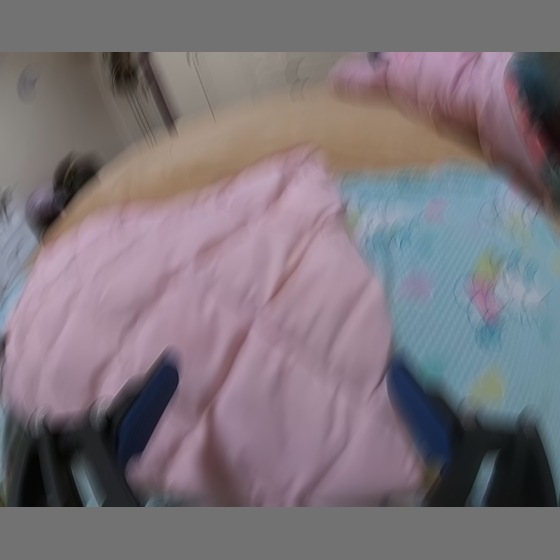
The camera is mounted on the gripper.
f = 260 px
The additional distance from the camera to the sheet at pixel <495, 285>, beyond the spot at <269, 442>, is 78 mm.
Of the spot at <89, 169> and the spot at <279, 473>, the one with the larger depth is the spot at <89, 169>.
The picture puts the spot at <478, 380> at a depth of 135 mm.
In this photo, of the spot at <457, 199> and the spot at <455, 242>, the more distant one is the spot at <457, 199>.
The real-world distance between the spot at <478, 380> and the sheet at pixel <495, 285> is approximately 101 mm.
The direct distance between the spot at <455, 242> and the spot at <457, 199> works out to 94 mm.
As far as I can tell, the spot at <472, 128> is 359 mm from the camera.
